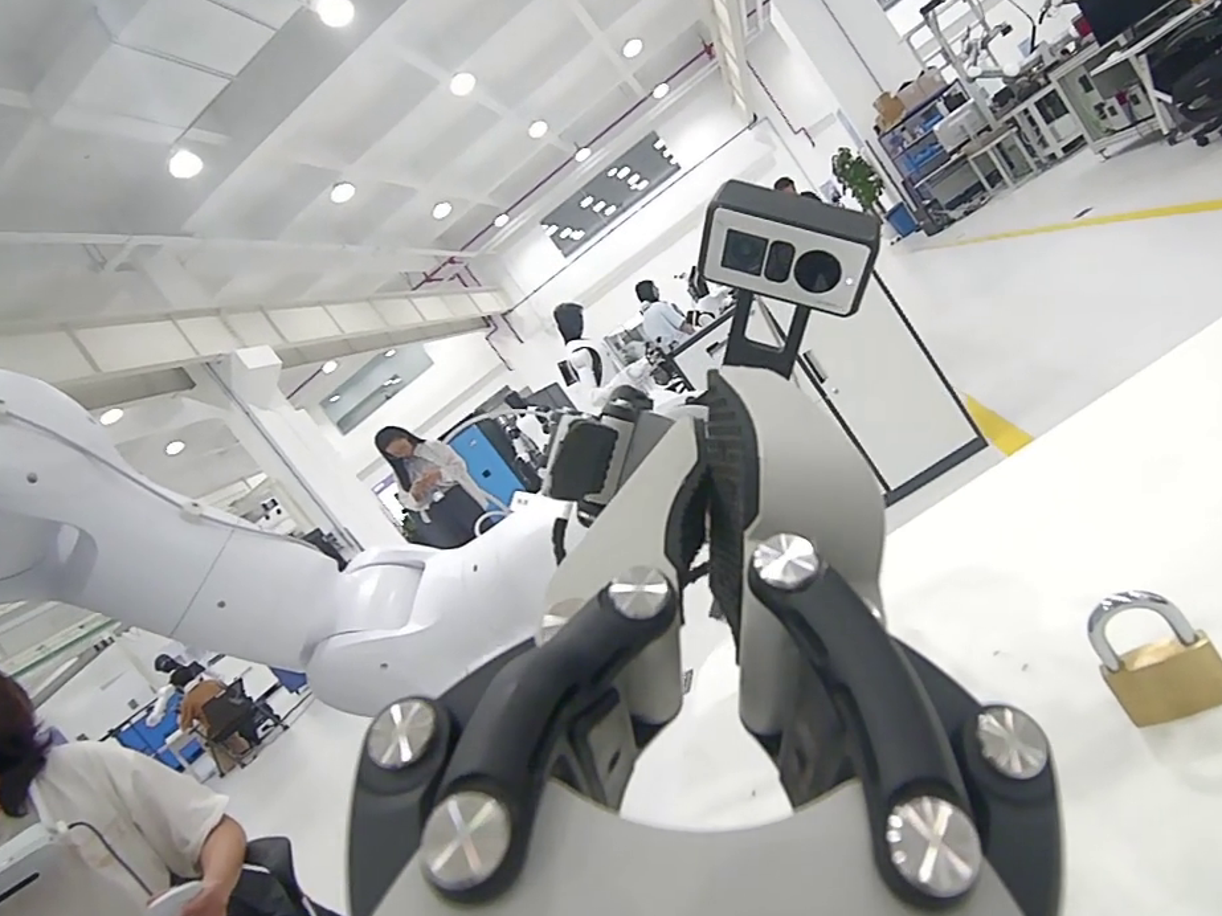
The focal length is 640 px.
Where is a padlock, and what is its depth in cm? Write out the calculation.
Position in the image: (1171, 678)
Opposite edges: (1110, 685), (1198, 632)
Apparent span = √((1198 - 1110)² + (685 - 632)²) = 103 px
Physical span ≈ 4.1 cm
Depth = focal length · physical span / apparent span = 640 · 4.1 / 103 = 25.5 cm
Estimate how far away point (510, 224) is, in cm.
622.6
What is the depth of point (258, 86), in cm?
367.1
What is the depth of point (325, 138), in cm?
429.8
